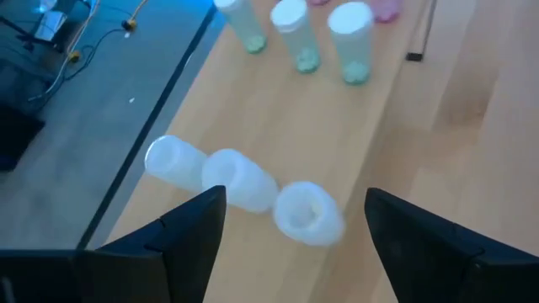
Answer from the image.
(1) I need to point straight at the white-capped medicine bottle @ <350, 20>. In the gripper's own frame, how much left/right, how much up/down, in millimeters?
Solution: Right 40 mm, then up 77 mm
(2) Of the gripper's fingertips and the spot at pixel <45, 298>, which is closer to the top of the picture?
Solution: The gripper's fingertips
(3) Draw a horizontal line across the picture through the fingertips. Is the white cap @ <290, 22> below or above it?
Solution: Above
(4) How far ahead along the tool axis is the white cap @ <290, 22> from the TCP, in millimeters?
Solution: Around 120 mm
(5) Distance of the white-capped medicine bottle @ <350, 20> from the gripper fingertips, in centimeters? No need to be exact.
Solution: Around 13 cm
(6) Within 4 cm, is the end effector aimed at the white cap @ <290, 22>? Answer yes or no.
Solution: No
